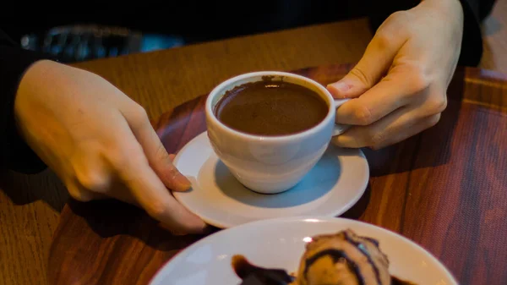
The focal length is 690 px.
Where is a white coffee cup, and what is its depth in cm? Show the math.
Position in the image: (271, 150)
Opposite edges: (212, 145), (346, 128)
Apparent size = sqrt((346 - 212)**2 + (145 - 128)**2) = 135 px
Real size ~ 9.5 cm
Distance from the camera = focal length * real size / apparent size = 690 * 9.5 / 135 = 48.6 cm
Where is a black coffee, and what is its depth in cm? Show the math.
Position in the image: (270, 108)
Opposite edges: (215, 108), (327, 108)
Apparent size = 327 - 215 = 112 px
Real size ~ 8.5 cm
Distance from the camera = focal length * real size / apparent size = 690 * 8.5 / 112 = 52.4 cm
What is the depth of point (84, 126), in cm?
48.8
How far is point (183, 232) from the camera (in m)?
0.498
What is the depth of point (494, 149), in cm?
56.4
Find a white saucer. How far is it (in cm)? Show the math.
Position in the image: (254, 206)
Opposite edges: (173, 193), (366, 186)
Apparent size = sqrt((366 - 173)**2 + (193 - 186)**2) = 193 px
Real size ~ 14.4 cm
Distance from the camera = focal length * real size / apparent size = 690 * 14.4 / 193 = 51.5 cm
